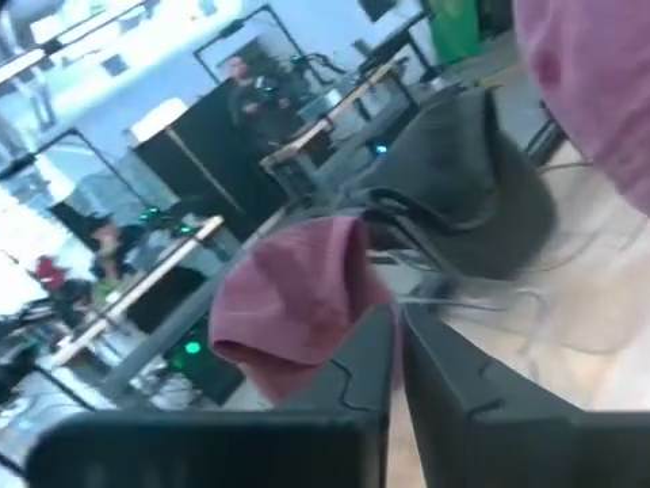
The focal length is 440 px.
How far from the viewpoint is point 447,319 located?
1.650ft

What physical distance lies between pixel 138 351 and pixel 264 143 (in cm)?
203.0

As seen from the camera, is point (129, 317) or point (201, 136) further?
point (201, 136)

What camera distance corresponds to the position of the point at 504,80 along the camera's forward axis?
3937mm

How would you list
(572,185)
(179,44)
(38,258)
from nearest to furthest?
(572,185)
(38,258)
(179,44)

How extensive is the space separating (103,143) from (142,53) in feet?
2.701

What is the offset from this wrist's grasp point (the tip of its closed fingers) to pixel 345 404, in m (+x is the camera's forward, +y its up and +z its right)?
(-0.050, -0.002, -0.015)

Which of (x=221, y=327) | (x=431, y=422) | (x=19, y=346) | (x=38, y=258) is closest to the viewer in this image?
(x=431, y=422)

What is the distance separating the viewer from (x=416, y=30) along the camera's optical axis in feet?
13.915

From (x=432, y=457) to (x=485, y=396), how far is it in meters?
0.025

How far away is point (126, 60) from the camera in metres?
3.694

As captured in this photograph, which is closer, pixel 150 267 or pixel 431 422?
pixel 431 422

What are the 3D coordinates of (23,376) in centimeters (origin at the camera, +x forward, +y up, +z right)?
(275.0, -79.6, -180.6)

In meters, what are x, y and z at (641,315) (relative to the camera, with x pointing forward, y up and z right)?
(0.336, -0.058, 0.258)

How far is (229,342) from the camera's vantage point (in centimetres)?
38.2

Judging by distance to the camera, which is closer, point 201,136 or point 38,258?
point 38,258

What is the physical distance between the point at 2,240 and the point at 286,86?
2.507 m

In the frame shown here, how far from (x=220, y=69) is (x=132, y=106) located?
792mm

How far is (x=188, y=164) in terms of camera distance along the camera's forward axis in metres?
3.799

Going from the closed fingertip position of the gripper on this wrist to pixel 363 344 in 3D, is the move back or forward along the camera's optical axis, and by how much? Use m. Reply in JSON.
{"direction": "back", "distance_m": 0.029}

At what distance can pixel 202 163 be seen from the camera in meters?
3.833

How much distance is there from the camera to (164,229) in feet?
10.380

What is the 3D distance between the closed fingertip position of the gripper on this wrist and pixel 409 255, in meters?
0.352

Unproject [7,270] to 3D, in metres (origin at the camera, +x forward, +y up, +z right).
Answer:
(3.248, -0.188, -2.236)

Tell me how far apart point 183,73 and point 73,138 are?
1.017 m

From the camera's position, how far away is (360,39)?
4.128 m

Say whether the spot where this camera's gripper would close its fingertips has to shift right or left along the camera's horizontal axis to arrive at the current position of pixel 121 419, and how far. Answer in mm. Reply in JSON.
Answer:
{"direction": "left", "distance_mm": 35}
